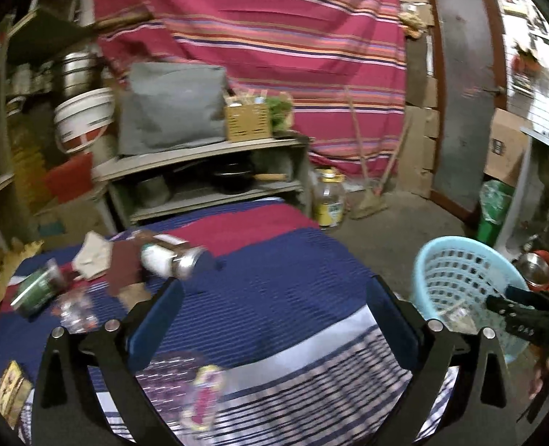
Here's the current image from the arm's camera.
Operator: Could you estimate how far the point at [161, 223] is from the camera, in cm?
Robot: Approx. 39 cm.
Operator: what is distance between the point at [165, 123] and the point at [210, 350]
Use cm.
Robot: Approx. 76 cm.
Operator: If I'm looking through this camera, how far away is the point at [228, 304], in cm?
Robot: Approx. 25 cm.
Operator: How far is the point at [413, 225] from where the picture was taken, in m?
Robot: Approx. 1.22 m.
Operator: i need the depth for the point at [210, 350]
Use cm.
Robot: Approx. 20 cm.
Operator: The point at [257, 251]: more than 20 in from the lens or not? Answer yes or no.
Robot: No.
